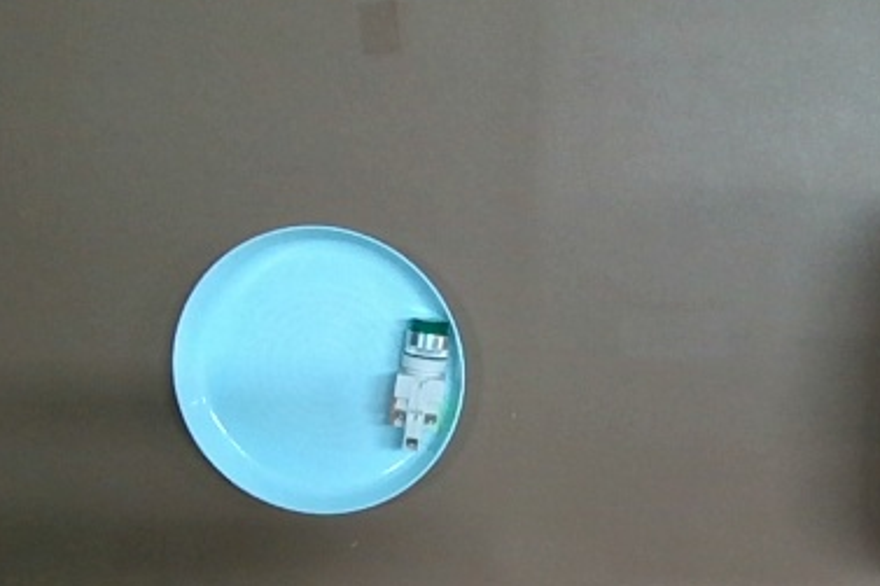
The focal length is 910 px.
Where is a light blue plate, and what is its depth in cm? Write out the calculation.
Position in the image: (292, 325)
Endpoints: (173, 370), (463, 370)
Apparent span = 463 - 173 = 290 px
True span: about 18.6 cm
Depth = focal length * true span / apparent span = 910 * 18.6 / 290 = 58.4 cm
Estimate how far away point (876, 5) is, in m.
0.539
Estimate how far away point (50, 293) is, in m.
0.577
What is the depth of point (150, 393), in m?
0.592
